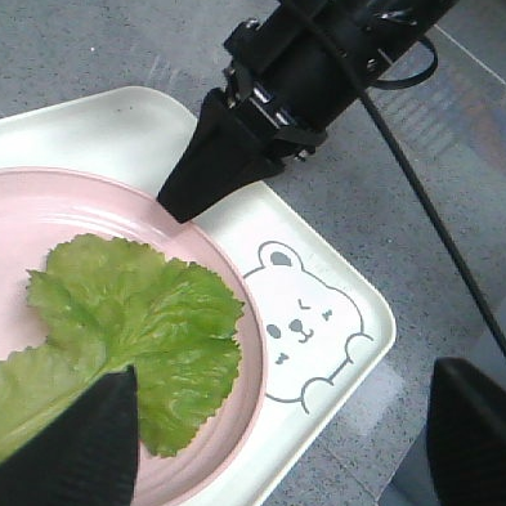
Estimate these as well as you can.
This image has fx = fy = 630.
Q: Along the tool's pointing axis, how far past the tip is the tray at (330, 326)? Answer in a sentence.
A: Along where the gripper points, the separation between its tips and the tray at (330, 326) is 26.7 cm.
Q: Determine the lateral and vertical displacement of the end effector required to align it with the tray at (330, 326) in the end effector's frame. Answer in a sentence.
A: To line the gripper up with the tray at (330, 326) in its own frame, it should move 3.8 cm right and 13.0 cm down.
